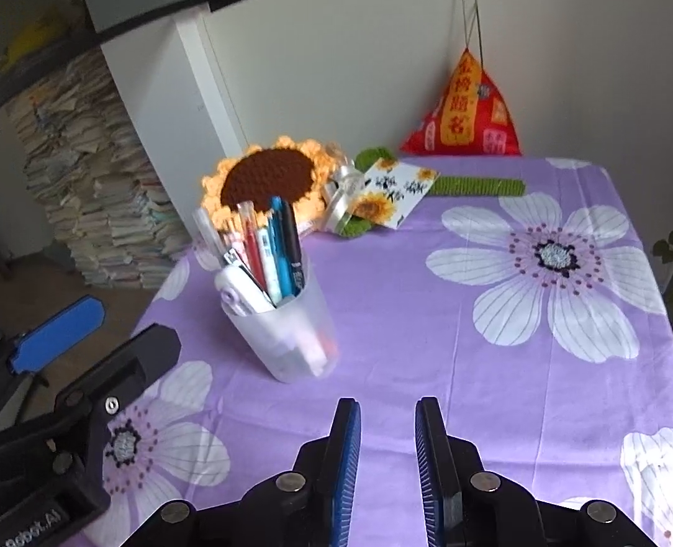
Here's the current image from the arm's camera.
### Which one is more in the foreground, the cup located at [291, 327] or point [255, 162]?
the cup located at [291, 327]

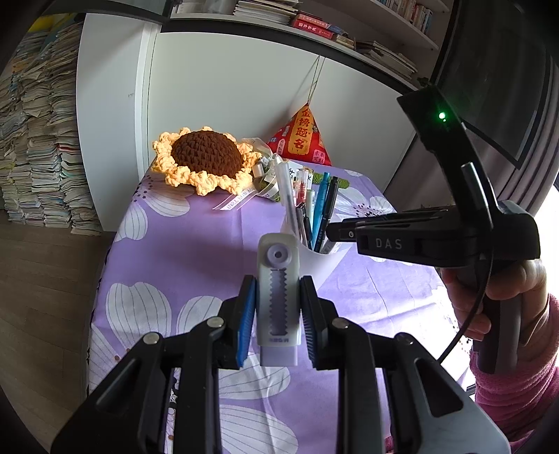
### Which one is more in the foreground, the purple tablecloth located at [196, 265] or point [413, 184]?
the purple tablecloth located at [196, 265]

